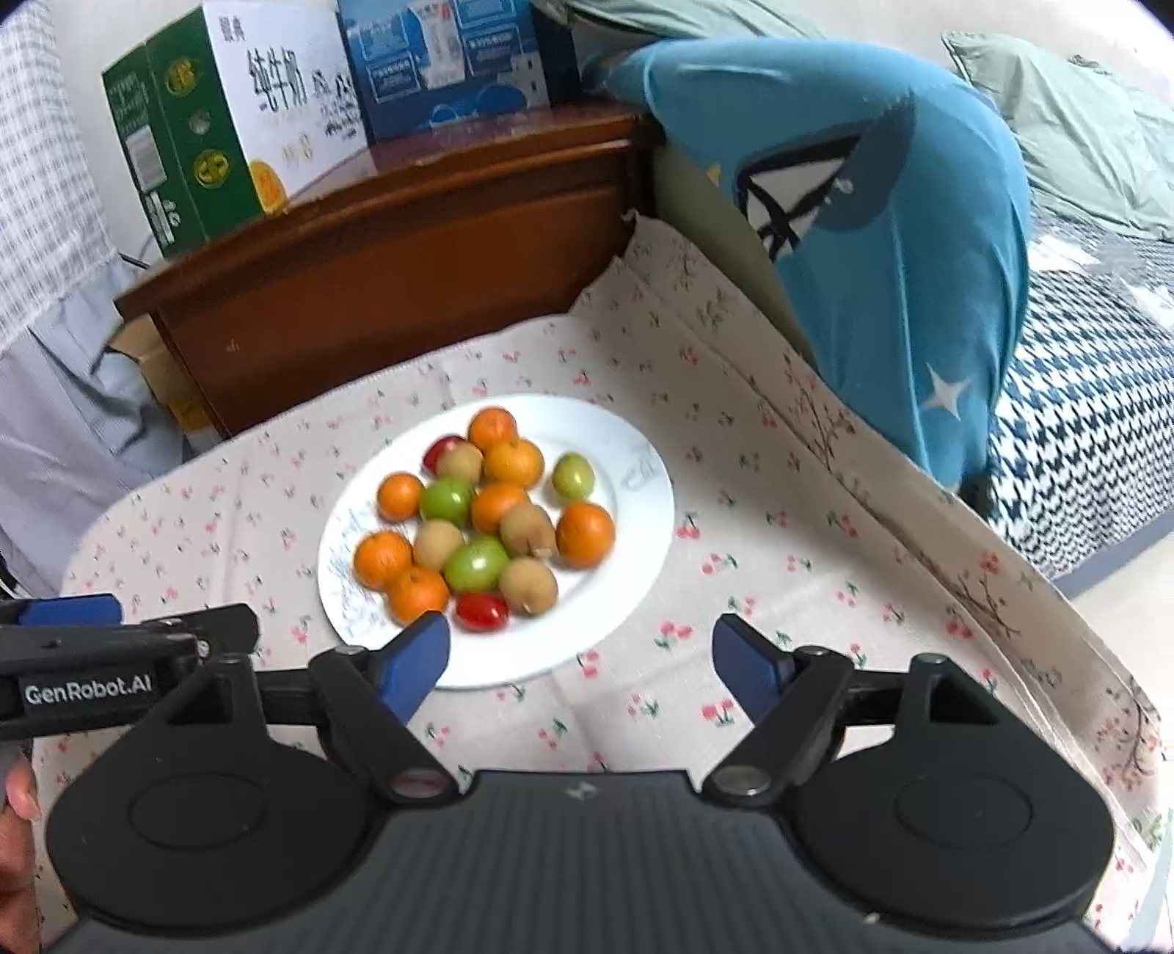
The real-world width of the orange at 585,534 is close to 0.03 m.
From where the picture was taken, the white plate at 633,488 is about 0.30 m away.
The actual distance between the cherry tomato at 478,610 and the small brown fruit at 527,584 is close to 0.03 m.
